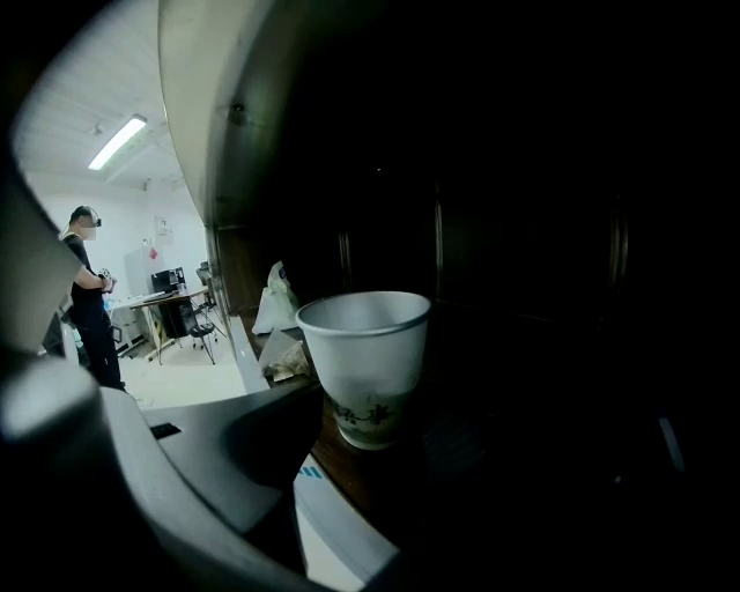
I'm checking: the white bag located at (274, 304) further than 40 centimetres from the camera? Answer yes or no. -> no
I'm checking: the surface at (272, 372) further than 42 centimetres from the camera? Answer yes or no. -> no
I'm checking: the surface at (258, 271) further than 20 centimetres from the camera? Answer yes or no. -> yes
